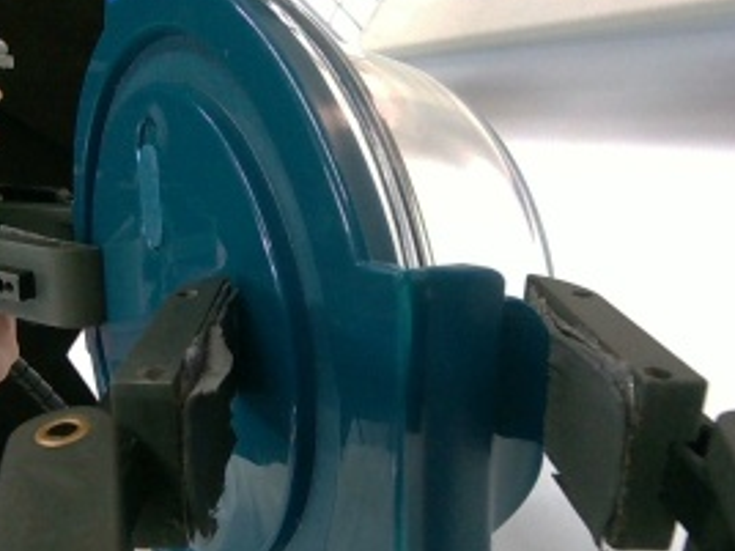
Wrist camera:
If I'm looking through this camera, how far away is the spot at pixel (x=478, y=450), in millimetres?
80 millimetres.
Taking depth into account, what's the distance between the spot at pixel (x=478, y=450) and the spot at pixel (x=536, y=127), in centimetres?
21.8 centimetres.
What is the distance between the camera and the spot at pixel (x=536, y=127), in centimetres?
27.0 centimetres.
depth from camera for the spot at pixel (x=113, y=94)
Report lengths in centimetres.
16.2 centimetres.
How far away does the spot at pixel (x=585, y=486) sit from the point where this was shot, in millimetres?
80 millimetres.
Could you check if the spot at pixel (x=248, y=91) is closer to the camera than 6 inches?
Yes.
